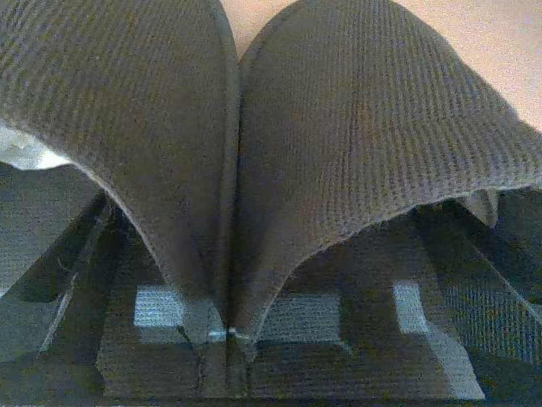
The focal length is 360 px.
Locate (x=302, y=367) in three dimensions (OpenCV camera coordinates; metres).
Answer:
(0.010, 0.052, 0.115)

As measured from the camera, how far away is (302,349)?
0.12 metres

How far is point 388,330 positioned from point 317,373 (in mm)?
28

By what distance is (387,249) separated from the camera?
0.13 metres

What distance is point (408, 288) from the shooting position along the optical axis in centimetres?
12.9

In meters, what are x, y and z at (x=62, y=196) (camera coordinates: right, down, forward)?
(-0.072, -0.002, 0.120)

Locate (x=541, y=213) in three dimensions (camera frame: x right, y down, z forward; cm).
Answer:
(6.1, 0.2, 8.6)

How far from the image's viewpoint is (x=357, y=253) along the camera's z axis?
129 mm

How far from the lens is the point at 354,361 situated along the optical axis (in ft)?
0.39

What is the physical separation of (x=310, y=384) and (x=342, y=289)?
0.03 m

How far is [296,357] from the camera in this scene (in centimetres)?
11.6

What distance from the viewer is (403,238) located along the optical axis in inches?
5.20

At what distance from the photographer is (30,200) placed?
4.63 inches

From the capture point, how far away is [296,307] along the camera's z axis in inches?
4.77

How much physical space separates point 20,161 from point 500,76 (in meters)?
0.21
